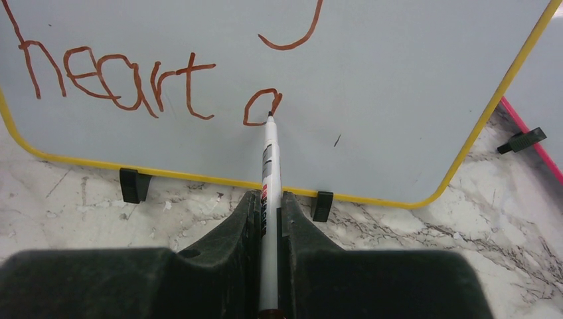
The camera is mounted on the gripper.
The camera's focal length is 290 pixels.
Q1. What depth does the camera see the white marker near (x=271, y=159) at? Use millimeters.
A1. 160 millimeters

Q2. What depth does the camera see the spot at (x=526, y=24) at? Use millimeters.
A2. 177 millimeters

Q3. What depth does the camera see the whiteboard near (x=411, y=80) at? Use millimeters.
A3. 199 millimeters

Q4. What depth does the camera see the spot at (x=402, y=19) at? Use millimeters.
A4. 180 millimeters

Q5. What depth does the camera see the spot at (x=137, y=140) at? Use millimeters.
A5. 223 millimeters

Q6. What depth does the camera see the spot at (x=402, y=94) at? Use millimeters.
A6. 204 millimeters

